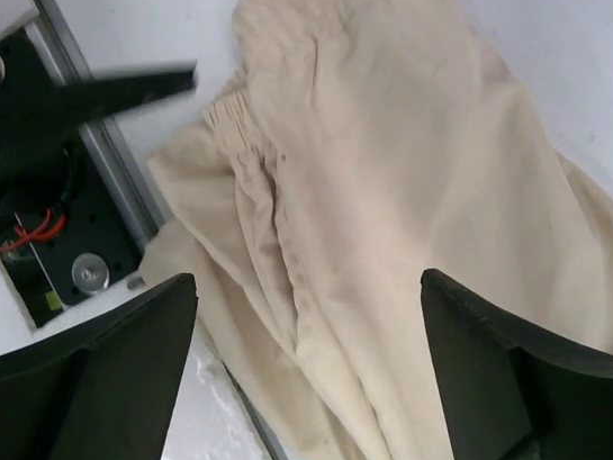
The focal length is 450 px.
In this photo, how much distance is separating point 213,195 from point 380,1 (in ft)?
0.551

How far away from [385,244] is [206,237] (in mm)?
116

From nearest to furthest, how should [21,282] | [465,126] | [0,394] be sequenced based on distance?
[0,394] < [465,126] < [21,282]

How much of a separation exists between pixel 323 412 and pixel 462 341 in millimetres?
227

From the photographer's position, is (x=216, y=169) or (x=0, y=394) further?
(x=216, y=169)

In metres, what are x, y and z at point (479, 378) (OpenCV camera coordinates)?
(0.037, 0.032, 0.094)

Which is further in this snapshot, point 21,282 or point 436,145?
point 21,282

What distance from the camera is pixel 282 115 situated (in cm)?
29.8

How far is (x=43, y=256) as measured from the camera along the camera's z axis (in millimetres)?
337

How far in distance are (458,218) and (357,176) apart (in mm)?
70

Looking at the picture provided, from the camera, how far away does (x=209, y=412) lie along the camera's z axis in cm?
32.3

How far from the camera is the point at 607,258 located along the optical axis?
0.266 metres

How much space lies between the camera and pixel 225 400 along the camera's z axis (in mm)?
320

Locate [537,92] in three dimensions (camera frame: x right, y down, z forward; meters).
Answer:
(0.143, -0.085, 0.268)

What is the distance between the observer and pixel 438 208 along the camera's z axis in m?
0.282

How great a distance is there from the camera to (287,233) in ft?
0.976

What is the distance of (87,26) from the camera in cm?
32.4

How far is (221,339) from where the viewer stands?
0.310 m

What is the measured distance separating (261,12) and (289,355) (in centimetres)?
23.2

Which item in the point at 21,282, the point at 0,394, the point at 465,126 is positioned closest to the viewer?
the point at 0,394

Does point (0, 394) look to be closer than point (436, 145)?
Yes

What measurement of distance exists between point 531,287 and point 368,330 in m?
0.106

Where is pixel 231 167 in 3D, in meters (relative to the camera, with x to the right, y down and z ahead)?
(-0.051, -0.043, 0.304)
